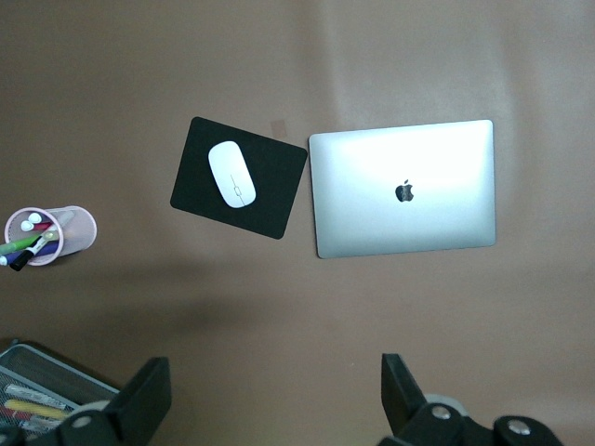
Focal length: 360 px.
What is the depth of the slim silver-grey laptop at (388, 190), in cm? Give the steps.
Real size ≈ 30.1 cm
Endpoints: (314, 197), (493, 182)
Size in the image = √((493 - 314)² + (197 - 182)²) = 180 px
Distance = focal length × real size / size in the image = 360 × 30.1 / 180 = 60.2 cm
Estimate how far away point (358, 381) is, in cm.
65.2
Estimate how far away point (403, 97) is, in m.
0.59
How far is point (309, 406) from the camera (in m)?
0.66
